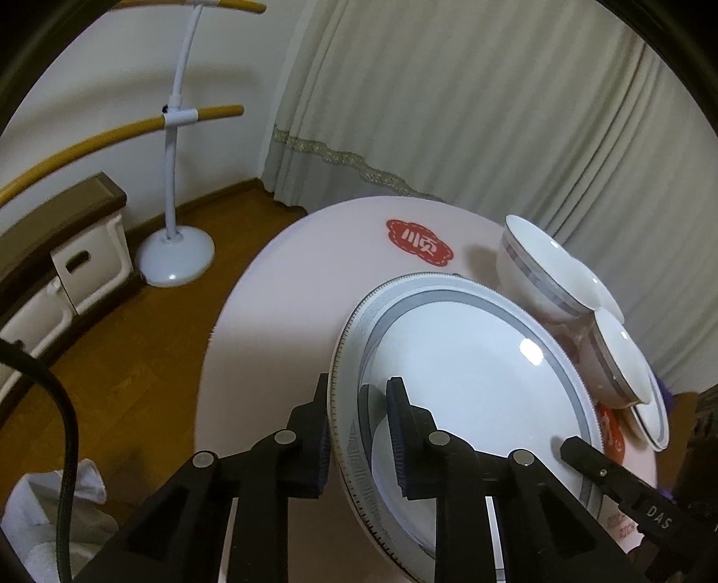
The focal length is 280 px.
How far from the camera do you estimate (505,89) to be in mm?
772

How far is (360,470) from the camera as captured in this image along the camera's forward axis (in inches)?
3.45

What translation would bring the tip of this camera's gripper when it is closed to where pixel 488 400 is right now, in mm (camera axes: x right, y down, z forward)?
(92, 28, 42)

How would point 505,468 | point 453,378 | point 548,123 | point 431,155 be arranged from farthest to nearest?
point 431,155 → point 548,123 → point 453,378 → point 505,468

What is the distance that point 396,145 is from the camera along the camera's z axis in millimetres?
1189

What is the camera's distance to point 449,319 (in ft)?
0.613

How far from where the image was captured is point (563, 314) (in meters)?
0.216

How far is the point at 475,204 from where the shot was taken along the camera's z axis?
110.8 cm

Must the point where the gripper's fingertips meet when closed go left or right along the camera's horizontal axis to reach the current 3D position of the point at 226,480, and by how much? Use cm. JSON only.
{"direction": "left", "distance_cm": 3.6}

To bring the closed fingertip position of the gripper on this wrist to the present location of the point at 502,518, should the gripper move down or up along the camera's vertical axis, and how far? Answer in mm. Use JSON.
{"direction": "down", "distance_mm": 24}

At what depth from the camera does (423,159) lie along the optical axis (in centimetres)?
115.2

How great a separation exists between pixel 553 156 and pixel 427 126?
0.566 m

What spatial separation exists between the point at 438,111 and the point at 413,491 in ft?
4.420

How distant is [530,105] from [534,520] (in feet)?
4.197

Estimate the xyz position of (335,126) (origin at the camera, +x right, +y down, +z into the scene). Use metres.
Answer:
(-0.095, -0.949, 1.276)

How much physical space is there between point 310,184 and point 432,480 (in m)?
1.631

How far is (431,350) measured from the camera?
174mm

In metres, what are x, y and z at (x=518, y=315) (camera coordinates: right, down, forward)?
(0.128, 0.006, 0.198)

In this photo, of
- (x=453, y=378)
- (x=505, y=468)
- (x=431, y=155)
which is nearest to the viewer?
(x=505, y=468)

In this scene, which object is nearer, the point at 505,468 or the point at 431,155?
the point at 505,468

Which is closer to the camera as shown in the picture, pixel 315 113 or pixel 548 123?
pixel 548 123

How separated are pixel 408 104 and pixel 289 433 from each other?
139.5cm

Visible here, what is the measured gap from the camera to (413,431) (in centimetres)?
8.5

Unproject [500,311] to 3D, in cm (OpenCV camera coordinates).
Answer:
(11.2, 0.3, 19.8)

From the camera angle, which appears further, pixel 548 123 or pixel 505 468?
pixel 548 123

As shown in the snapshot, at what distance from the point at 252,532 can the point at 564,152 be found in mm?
1279

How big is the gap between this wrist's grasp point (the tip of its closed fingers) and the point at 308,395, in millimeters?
31
